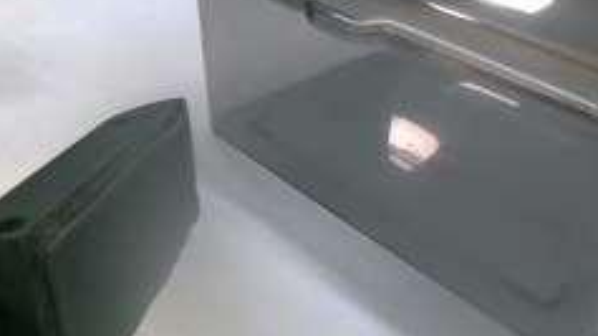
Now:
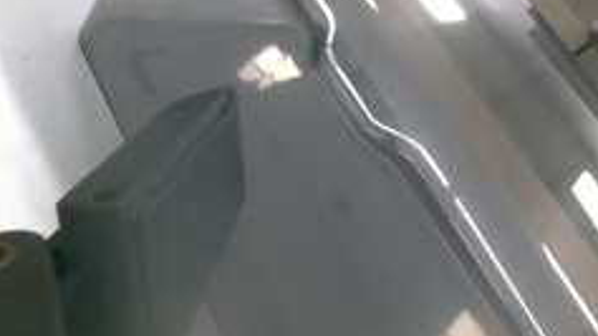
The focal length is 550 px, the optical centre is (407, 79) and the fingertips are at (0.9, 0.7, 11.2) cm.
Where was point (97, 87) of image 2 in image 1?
[241, 156]
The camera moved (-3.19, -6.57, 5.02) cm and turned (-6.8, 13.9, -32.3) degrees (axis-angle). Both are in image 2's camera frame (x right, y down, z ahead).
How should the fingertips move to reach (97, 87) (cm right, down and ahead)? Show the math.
In image 1: (241, 156)
Lens distortion: small
Without the rotation = (241, 156) rotated by (6.8, -13.9, 32.3) degrees = (88, -53)
Disparity in y = -53 - 87 = -140 px
Pixels from centre = -53 - 79 = -132 px
Depth = (focal length * move down - pixels from centre * move ahead) / disparity = (550 * (-6.57) - (-132) * 5.02) / (-140) = (-3613.5 - (-662.64)) / (-140) = -2950.86 / (-140) = 21.1 cm
Right of the camera = (x - centre x) * depth / focal length = (97 - 407) * 21.1 / 550 = -11.9 cm
Down from the camera = (y - centre y) * depth / focal length = (87 - 79) * 21.1 / 550 = 0.3 cm
From the fingertips = (right, down, depth) - fingertips = (-11.9, 0.3, 21.1) - (0.9, 0.7, 11.2) = (-12.8, -0.4, 9.9) cm
If I closed now, would that point be between the fingertips? no
